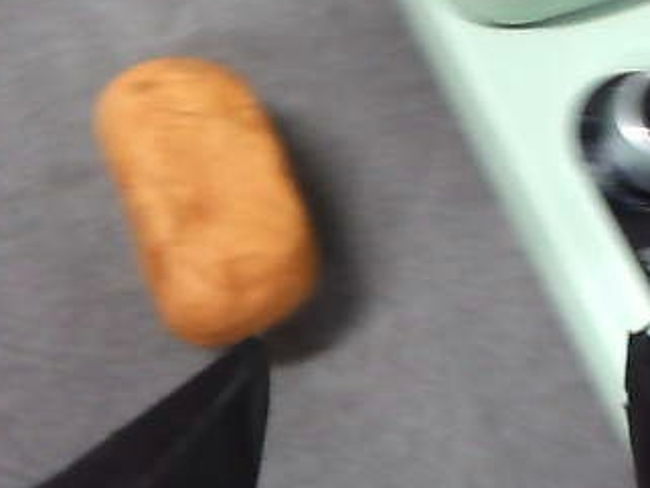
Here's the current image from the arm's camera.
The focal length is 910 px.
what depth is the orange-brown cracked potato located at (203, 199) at 26.5 centimetres
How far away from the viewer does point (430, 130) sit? 32.4 centimetres
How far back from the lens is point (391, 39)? 33.7 centimetres
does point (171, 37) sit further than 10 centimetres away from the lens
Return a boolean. true
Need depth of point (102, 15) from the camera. 33.5 centimetres
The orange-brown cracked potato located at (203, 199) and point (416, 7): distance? 9.6 centimetres
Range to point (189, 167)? 26.8 centimetres
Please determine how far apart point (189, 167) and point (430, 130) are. 9.6 centimetres
